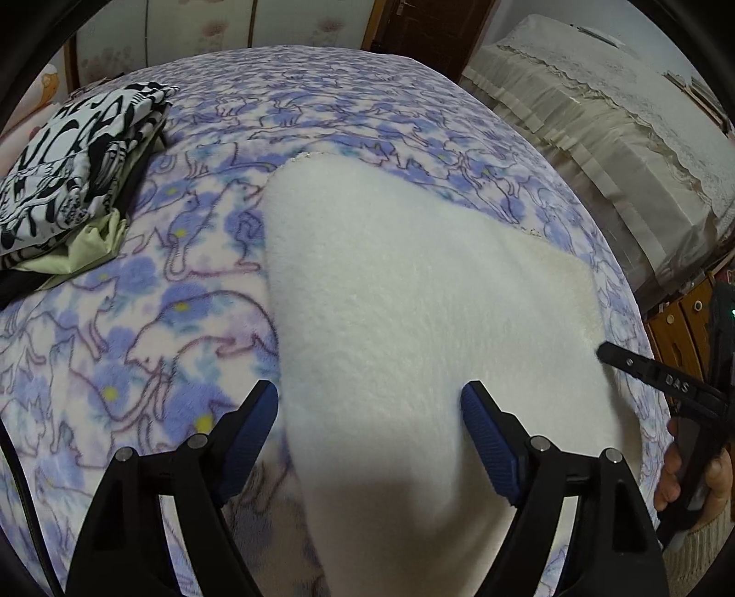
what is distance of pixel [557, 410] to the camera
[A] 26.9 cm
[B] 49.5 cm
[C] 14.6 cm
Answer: C
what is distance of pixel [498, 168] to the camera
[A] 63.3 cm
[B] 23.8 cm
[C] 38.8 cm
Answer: C
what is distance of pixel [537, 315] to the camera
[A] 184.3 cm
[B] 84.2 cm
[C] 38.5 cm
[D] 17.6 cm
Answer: D
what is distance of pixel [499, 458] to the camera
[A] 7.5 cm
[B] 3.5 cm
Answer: A
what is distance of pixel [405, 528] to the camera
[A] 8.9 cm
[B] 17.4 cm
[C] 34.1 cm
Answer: A
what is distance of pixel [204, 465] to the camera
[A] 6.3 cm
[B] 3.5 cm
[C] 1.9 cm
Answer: A
